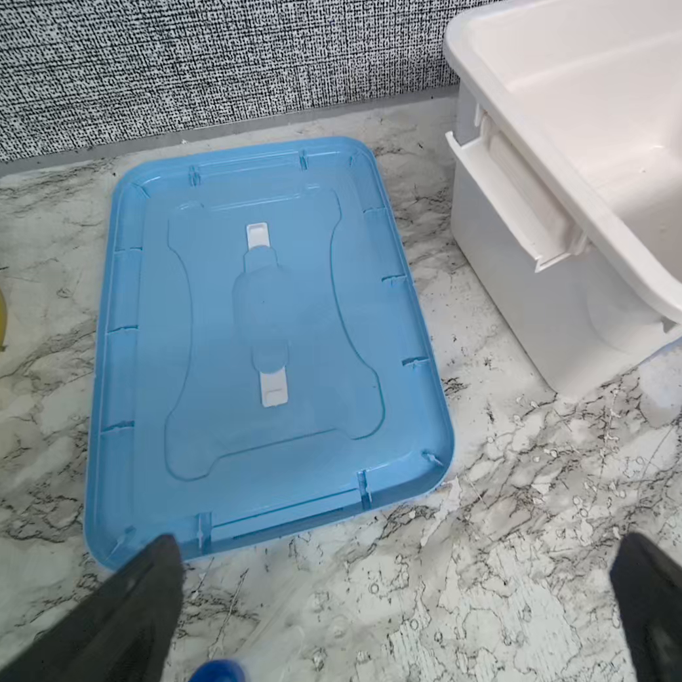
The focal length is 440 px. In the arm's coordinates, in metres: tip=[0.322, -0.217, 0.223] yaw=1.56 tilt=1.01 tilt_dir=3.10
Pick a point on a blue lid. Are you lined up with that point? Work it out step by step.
Blue lid: pixel (269, 406)
Where the gripper would land, going straight down: (372, 585)
Gap right in the picture ≈ -0.078 m
Gap up in the picture ≈ 0.107 m
Picture right, in the arm's axes = (cos(yaw), sin(yaw)) = (cos(1.56), sin(1.56)) = (0.011, 1.000)
Picture up, in the arm's axes = (-sin(yaw), cos(yaw)) = (-1.000, 0.011)
Move = gap right * picture right + gap up * picture up = -0.078 * (0.011, 1.000) + 0.107 * (-1.000, 0.011) = (-0.108, -0.077) m
Goal = tip + move = (0.322, -0.217) + (-0.108, -0.077) = (0.214, -0.294) m
Distance to move = sqrt((-0.108)^2 + (-0.077)^2) = 0.133 m
Lined up (within 0.02 m)? 0.133 >= 0.02, so no
